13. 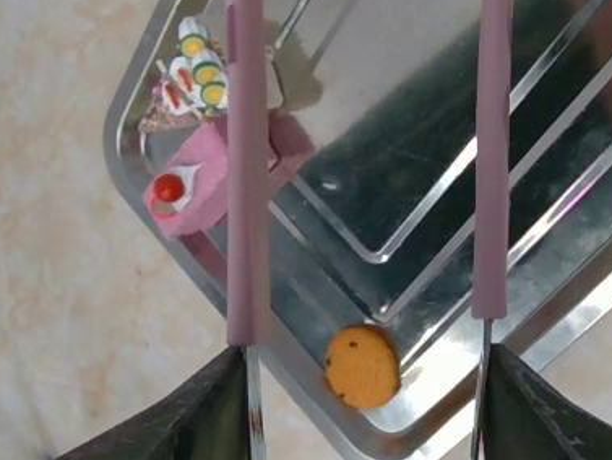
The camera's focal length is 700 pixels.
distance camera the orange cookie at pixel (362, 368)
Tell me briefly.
Around 0.344 m.

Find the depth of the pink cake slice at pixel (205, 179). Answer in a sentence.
I'd estimate 0.342 m.

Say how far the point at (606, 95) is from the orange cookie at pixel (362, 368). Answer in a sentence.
I get 0.171 m.

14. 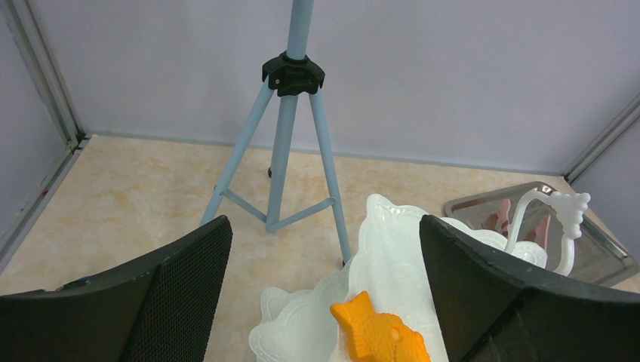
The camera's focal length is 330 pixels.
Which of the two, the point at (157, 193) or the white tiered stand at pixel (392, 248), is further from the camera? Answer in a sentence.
The farther one is the point at (157, 193).

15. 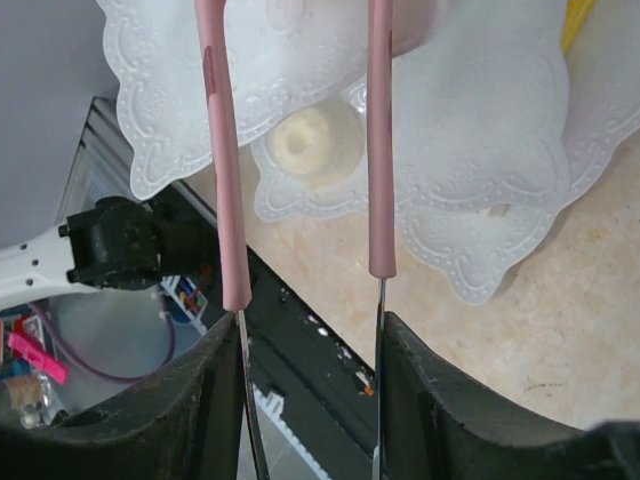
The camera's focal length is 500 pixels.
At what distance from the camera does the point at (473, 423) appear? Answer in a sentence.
I'd estimate 0.068 m.

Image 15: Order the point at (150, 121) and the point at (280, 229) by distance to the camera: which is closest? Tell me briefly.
Should be the point at (150, 121).

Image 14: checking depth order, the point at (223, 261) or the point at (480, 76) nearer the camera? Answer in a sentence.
The closer one is the point at (223, 261).

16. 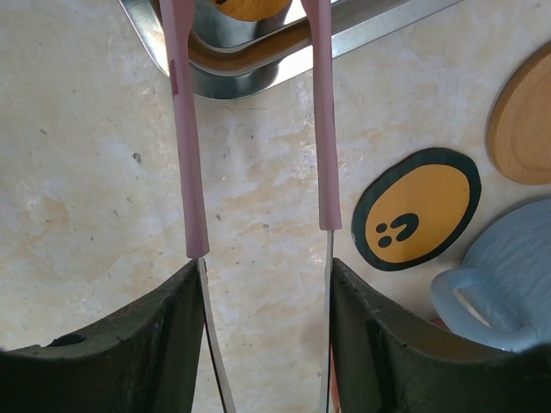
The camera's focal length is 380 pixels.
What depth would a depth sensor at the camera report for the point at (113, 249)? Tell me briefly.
Maybe 0.224 m.

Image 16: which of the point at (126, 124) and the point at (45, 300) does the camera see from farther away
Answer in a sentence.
The farther one is the point at (45, 300).

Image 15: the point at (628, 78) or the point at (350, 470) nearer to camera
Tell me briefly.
Going with the point at (628, 78).

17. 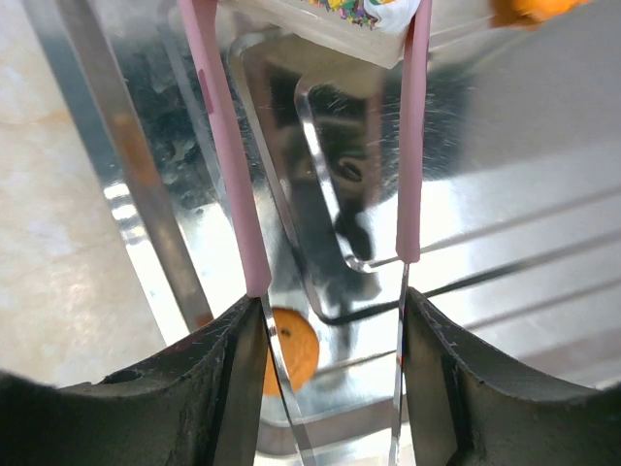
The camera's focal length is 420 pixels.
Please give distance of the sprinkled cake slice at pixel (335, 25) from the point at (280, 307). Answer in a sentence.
They're about 0.120 m apart.

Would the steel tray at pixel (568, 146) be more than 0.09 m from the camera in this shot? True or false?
True

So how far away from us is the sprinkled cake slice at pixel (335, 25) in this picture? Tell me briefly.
Around 0.139 m.

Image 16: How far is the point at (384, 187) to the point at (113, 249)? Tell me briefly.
Looks like 0.165 m.

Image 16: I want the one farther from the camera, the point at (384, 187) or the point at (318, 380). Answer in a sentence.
The point at (318, 380), it's more distant.

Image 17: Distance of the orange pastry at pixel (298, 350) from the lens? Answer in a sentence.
Its depth is about 0.193 m.

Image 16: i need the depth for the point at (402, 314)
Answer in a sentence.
I'd estimate 0.091 m.

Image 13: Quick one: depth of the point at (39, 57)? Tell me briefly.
0.449 m, roughly.

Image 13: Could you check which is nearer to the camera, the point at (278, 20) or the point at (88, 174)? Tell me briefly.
Should be the point at (278, 20).

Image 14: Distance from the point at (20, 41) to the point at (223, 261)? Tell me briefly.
Looks like 0.598 m.

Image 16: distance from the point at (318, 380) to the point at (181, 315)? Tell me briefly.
0.266 m or so.

